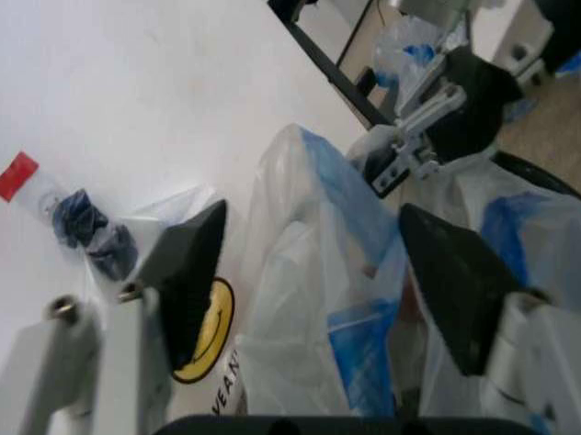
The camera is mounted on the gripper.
The camera sees the spot at (121, 97) at a depth of 46.9 centimetres.
The z-distance from the camera to the spot at (178, 149) is 49.6 centimetres.
The straight-line distance between the spot at (34, 181) and the spot at (107, 198) is 8.4 centimetres.
The spot at (178, 149) and the spot at (147, 232) are 12.2 centimetres apart.
From the lens, the spot at (100, 141) is about 44.1 centimetres away.
